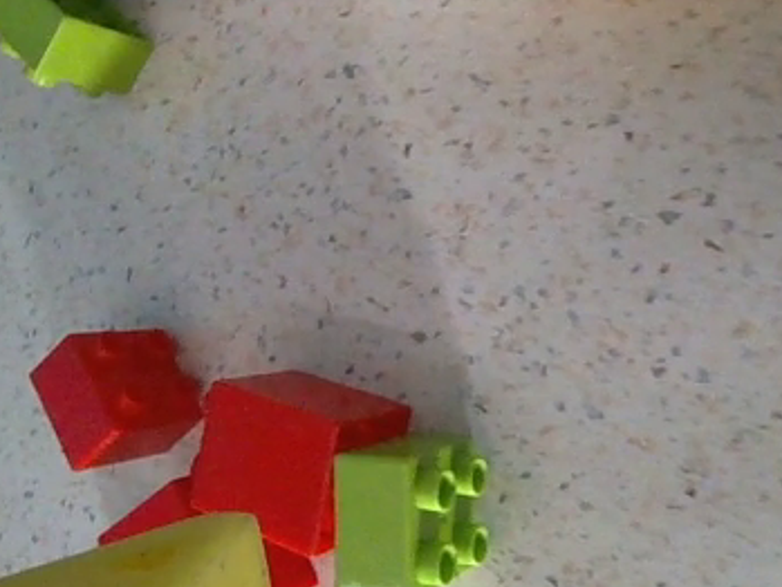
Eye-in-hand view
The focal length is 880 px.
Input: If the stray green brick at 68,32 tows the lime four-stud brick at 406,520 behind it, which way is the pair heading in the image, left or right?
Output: left
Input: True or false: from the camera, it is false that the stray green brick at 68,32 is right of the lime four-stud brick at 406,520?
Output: true
